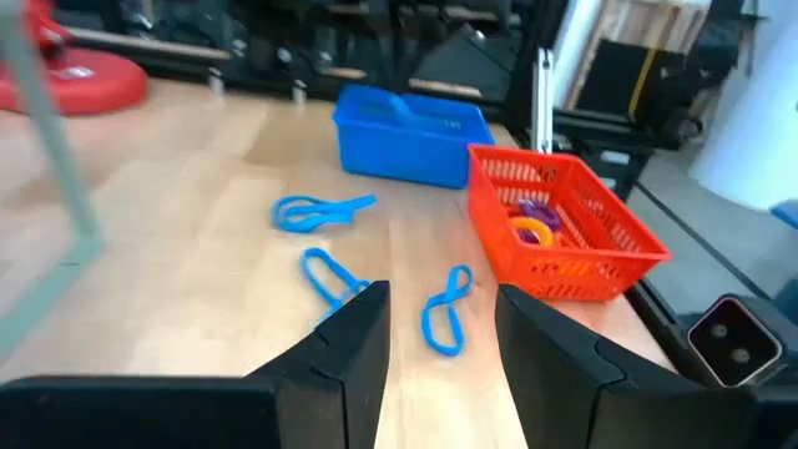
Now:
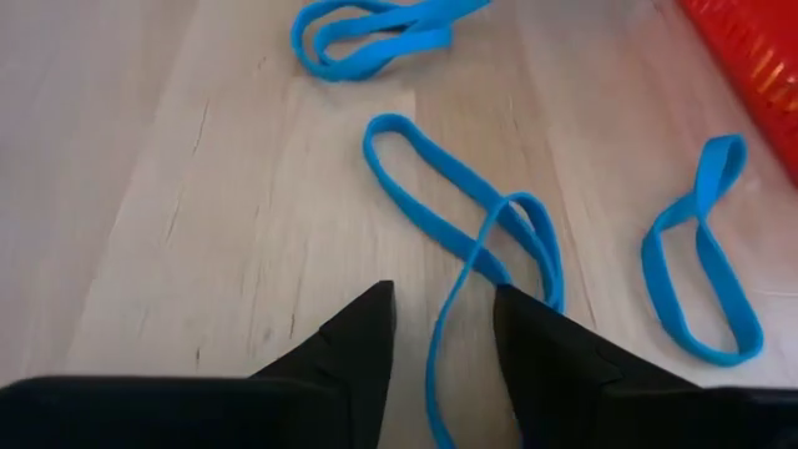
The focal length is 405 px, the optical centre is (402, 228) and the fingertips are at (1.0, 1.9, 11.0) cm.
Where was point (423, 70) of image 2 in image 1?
[336, 232]
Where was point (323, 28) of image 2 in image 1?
[289, 208]
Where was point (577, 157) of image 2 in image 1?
[403, 275]
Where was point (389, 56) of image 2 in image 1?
[320, 222]
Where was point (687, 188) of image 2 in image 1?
[446, 293]
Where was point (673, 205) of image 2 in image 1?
[437, 295]
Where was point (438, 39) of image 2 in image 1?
[345, 217]
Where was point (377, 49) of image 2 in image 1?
[314, 219]
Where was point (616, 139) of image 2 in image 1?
[419, 271]
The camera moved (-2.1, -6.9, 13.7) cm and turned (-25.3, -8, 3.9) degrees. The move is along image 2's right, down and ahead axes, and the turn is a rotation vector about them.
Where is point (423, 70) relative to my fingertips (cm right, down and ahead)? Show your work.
Match in image 1: (336, 232)
Lens distortion: small
With the camera's turn undone = (336, 232) rotated by (25.3, 8, -3.9) degrees = (384, 46)
Parallax in x = 384 - 423 = -39 px
Pixels from centre = 384 - 402 = -18 px
Depth = (focal length · move right - pixels from centre · move ahead) / parallax = (405 · (-2.1) - (-18) · 13.7) / (-39) = (-850.5 - (-246.6)) / (-39) = -603.9 / (-39) = 15.5 cm
Right of the camera = (x - centre x) · depth / focal length = (423 - 402) · 15.5 / 405 = 0.8 cm
Down from the camera = (y - centre y) · depth / focal length = (70 - 228) · 15.5 / 405 = -6.0 cm
From the fingertips = (right, down, depth) - fingertips = (0.8, -6.0, 15.5) - (1.0, 1.9, 11.0) = (-0.2, -7.9, 4.5) cm
Would the fingertips close on that exact spot? no
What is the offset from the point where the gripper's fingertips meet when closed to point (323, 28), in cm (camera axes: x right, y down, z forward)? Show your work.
Match in image 1: (289, 208)
Lens distortion: small
With the camera's turn undone = (289, 208) rotated by (25.3, 8, -3.9) degrees = (331, 22)
Parallax in x = 331 - 323 = 8 px, too small to triangulate
Depth by eye ≈ 15.0 cm
Right of the camera = (x - centre x) · depth / focal length = (323 - 402) · 15.0 / 405 = -2.9 cm
Down from the camera = (y - centre y) · depth / focal length = (28 - 228) · 15.0 / 405 = -7.4 cm
From the fingertips = (right, down, depth) - fingertips = (-2.9, -7.4, 15.0) - (1.0, 1.9, 11.0) = (-3.9, -9.3, 4.0) cm
Would the fingertips close on that exact spot? no
